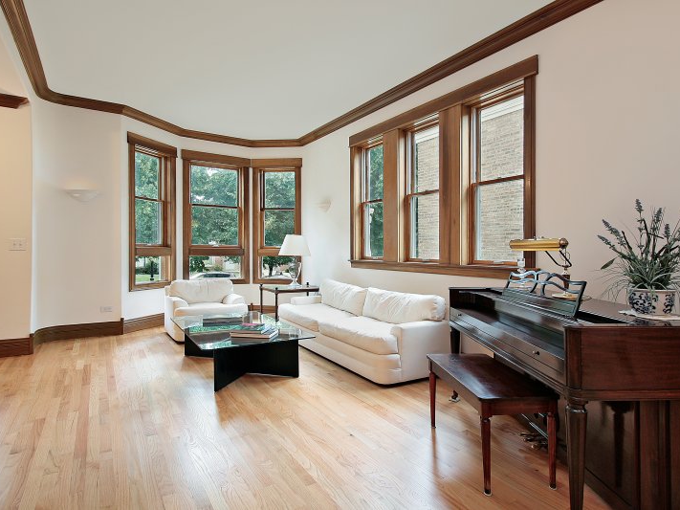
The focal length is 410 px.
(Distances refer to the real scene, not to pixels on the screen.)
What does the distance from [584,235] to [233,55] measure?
3.42 m

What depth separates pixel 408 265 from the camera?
15.2 feet

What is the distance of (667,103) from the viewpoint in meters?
2.47

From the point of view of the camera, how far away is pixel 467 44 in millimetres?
3674

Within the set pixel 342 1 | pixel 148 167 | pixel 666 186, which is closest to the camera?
pixel 666 186

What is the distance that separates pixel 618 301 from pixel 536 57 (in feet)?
6.43

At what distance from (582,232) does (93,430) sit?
3611 millimetres

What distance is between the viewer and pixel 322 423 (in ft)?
9.31

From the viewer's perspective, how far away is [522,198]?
3536 millimetres

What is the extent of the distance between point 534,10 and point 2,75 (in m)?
4.67

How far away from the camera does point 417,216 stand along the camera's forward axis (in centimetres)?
473

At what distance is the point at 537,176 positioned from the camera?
3315 millimetres

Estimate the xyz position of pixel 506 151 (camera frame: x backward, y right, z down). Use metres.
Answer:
(-3.69, 1.48, -0.92)

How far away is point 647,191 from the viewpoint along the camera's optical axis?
8.43 feet

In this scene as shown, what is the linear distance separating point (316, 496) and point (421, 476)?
0.57 meters

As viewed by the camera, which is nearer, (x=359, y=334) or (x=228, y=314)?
(x=359, y=334)

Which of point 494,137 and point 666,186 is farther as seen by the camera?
point 494,137

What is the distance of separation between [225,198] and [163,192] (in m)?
1.02

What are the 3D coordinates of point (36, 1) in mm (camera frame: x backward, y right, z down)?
(-3107, -2270, -1898)

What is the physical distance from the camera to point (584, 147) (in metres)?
2.95

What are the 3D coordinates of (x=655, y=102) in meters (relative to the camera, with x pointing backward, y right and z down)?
(-2.53, 1.94, -0.93)

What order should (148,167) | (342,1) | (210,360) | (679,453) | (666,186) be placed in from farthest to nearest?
(148,167) → (210,360) → (342,1) → (666,186) → (679,453)
